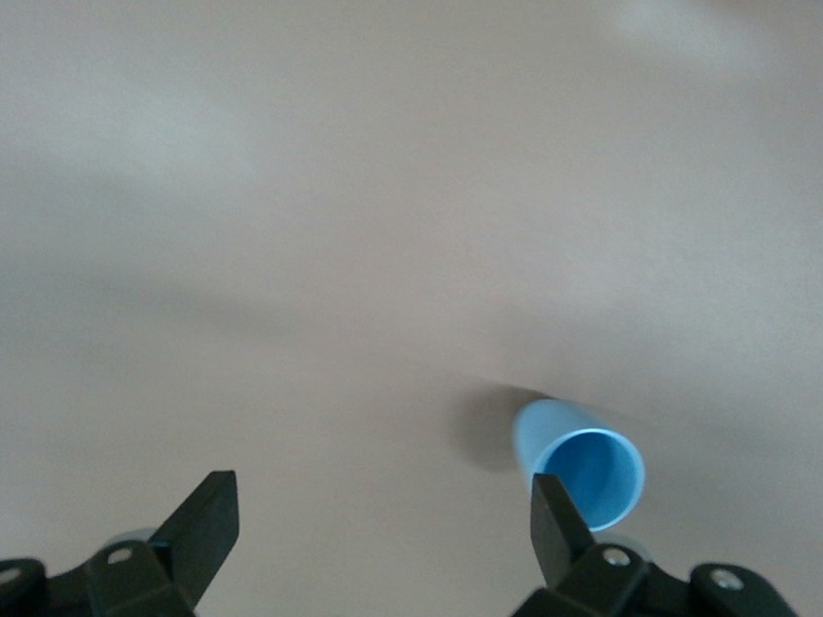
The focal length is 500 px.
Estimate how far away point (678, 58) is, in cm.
39.1
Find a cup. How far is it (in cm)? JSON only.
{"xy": [561, 440], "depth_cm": 32.5}
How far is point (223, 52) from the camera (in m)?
0.376
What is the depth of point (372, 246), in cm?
40.4
